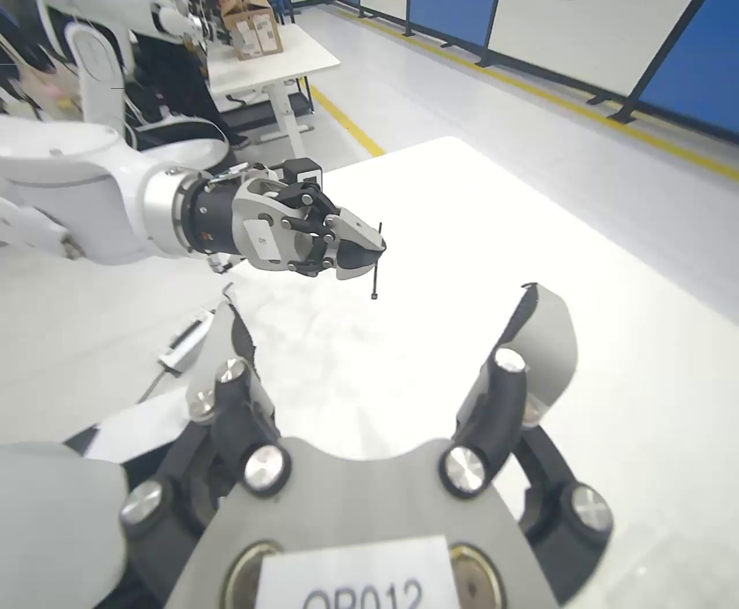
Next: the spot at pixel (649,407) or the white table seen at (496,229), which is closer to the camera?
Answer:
the spot at pixel (649,407)
